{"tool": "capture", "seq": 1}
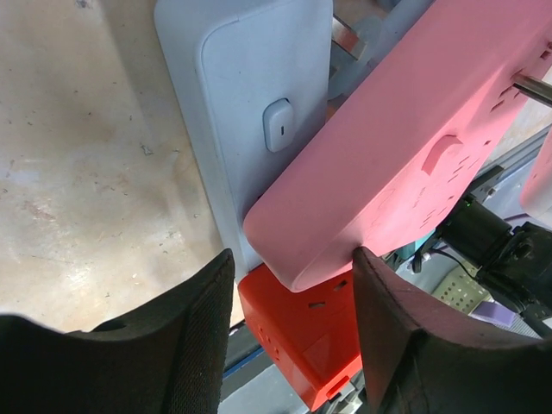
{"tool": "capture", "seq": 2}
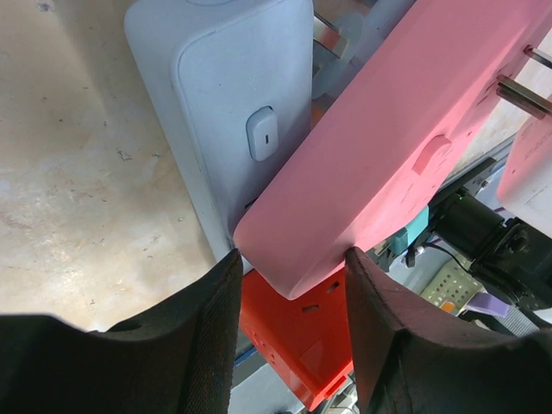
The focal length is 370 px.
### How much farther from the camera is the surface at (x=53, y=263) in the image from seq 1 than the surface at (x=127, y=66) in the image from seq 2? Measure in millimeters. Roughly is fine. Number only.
30

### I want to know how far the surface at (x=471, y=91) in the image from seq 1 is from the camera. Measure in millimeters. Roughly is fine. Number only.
103

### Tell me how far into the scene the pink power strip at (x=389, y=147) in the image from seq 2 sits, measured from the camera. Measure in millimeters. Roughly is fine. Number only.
111

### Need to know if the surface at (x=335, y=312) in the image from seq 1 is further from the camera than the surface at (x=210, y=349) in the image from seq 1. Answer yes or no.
yes

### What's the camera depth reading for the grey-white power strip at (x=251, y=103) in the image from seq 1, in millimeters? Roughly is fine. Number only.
105

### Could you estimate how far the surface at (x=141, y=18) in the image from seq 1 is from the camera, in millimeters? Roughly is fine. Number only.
103

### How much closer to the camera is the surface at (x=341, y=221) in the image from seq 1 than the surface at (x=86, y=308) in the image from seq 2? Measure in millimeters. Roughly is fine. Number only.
50

